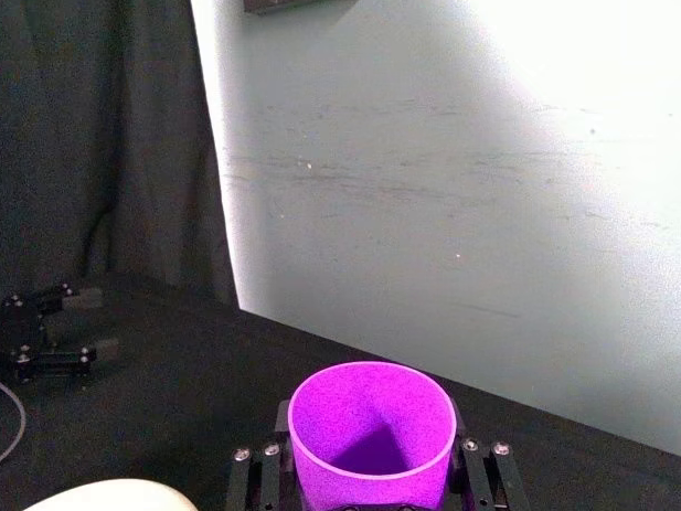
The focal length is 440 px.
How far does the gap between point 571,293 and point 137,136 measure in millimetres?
846

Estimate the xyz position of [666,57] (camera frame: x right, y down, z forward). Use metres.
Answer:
(0.392, -0.238, 0.522)

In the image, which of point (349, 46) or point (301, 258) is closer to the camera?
point (349, 46)

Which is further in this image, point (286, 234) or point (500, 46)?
point (286, 234)

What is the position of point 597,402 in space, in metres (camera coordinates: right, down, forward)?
(0.408, 0.233, 0.687)

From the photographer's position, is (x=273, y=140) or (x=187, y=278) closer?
(x=273, y=140)

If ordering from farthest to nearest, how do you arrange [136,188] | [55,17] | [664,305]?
[136,188], [55,17], [664,305]

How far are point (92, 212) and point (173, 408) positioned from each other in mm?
544

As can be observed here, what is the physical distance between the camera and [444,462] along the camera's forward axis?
0.126 m

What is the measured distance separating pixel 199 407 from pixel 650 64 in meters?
0.663

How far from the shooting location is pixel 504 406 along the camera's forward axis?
430 mm

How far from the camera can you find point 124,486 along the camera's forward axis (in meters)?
0.260

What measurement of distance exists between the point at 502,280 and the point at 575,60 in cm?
33.6

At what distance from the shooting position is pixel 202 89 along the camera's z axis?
0.884 meters

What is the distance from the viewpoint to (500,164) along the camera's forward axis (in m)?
0.666

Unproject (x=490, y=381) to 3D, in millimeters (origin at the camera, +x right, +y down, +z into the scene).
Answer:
(271, 228, 785)

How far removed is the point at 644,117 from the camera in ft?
1.802

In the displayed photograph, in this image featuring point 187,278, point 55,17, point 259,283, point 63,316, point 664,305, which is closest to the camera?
point 664,305

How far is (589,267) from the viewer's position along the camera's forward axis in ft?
2.083

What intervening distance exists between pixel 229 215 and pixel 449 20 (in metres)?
0.658

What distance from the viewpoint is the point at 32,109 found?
2.399ft

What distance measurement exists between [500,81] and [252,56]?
1.692ft

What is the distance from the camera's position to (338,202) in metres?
0.863
